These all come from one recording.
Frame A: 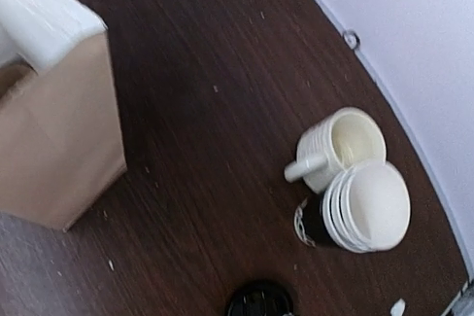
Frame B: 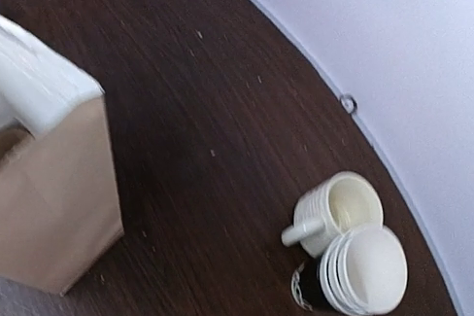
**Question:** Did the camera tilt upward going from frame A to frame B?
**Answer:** Yes.

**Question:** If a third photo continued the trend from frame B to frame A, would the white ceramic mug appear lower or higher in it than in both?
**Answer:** Higher.

